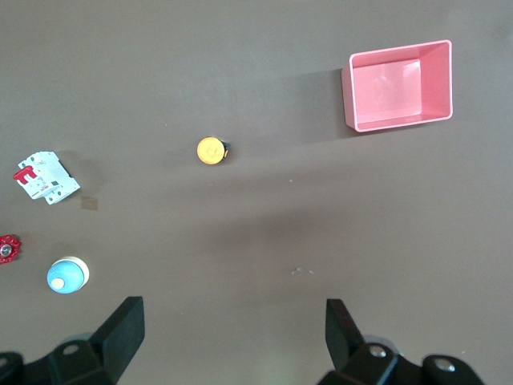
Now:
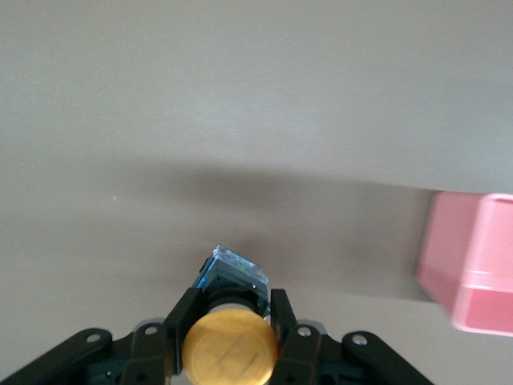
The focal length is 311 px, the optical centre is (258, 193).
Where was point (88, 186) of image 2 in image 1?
[151, 122]
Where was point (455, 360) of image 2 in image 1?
[385, 168]
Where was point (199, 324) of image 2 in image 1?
moved
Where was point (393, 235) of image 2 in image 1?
[324, 102]
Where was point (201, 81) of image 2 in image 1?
[193, 46]
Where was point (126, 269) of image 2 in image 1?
[183, 163]
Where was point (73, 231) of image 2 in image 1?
[149, 149]
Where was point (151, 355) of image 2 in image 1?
on the gripper
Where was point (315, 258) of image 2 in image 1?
[284, 128]
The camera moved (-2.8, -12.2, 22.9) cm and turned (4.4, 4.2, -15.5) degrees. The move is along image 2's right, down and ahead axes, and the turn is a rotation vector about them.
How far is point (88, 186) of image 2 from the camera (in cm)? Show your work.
Same point in image 1: (151, 122)
Lens distortion: small
Corrected for the turn = (151, 122) rotated by (-4.4, -4.2, 15.5) degrees = (147, 116)
Disparity in y = 116 - 186 = -70 px
Pixels from centre = 116 - 193 = -77 px
Depth = (focal length × move down - pixels from centre × move ahead) / disparity = (311 × (-12.2) - (-77) × 22.9) / (-70) = (-3794.2 - (-1763.3)) / (-70) = -2030.9 / (-70) = 29.0 cm
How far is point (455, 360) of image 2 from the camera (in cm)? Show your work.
Same point in image 1: (385, 168)
Lens distortion: small
Corrected for the turn = (385, 168) rotated by (-4.4, -4.2, 15.5) degrees = (358, 223)
Disparity in y = 223 - 360 = -137 px
Pixels from centre = 223 - 193 = 30 px
Depth = (focal length × move down - pixels from centre × move ahead) / disparity = (311 × (-12.2) - 30 × 22.9) / (-137) = (-3794.2 - 687) / (-137) = -4481.2 / (-137) = 32.7 cm
